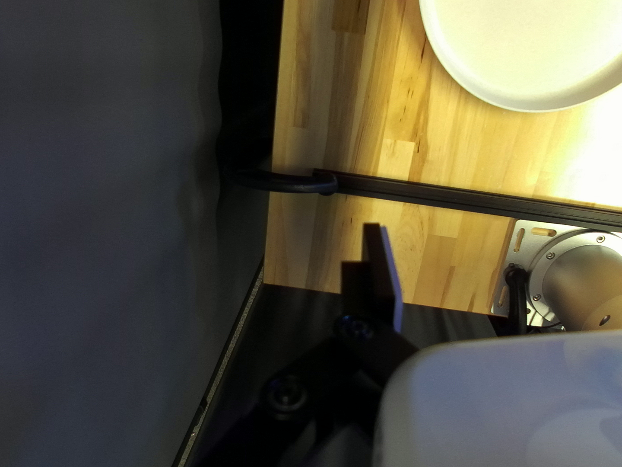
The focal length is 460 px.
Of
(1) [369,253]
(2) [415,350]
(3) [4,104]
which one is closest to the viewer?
(2) [415,350]

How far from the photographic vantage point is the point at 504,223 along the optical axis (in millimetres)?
518

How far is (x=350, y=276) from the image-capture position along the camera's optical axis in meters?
0.127

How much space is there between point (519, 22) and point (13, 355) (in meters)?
0.512

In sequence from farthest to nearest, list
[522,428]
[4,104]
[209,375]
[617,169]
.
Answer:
[209,375], [617,169], [4,104], [522,428]

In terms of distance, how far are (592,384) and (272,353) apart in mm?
691

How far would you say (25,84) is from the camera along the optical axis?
11.47 inches

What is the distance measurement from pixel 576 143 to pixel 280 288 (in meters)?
0.382

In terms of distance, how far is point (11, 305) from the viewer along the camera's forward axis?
307mm

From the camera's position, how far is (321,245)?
552mm

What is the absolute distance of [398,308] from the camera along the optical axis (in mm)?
108

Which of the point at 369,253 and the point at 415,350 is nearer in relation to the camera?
the point at 415,350

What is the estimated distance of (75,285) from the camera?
36.9cm

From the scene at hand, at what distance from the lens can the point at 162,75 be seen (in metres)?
0.447

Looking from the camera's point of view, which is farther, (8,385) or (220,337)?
(220,337)

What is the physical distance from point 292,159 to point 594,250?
340mm

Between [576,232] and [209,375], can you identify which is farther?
[209,375]

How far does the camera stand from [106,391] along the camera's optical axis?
1.441ft

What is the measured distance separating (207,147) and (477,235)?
0.344 metres

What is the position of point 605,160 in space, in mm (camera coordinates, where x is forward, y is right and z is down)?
(482, 316, -78)

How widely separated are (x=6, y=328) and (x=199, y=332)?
14.35 inches

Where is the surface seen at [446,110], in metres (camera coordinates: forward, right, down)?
(0.480, 0.143, -0.129)

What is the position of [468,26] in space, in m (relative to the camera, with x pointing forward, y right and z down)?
(0.446, 0.154, -0.202)
